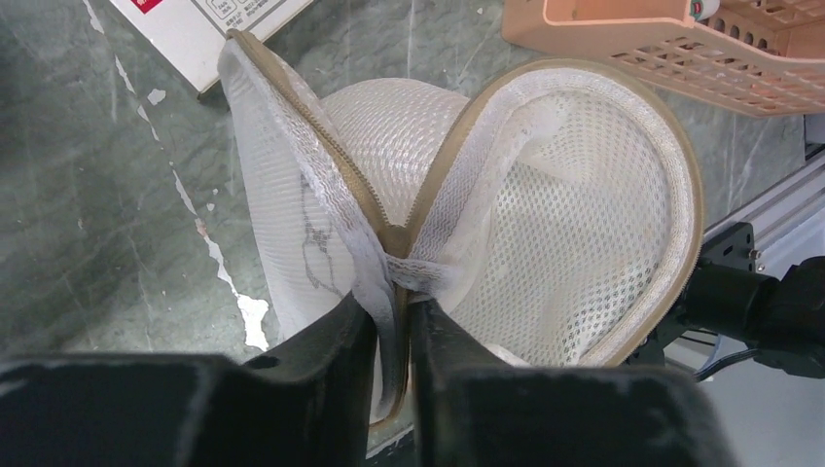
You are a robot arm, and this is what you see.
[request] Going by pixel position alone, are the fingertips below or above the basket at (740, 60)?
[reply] Below
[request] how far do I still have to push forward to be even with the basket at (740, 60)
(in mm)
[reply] 191 millimeters
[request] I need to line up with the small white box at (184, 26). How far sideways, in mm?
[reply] 94 millimeters to the left
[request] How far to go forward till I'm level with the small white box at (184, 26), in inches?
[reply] 4.1 inches
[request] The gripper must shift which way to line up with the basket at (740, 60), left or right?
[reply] Right
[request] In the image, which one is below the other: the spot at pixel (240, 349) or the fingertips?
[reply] The spot at pixel (240, 349)
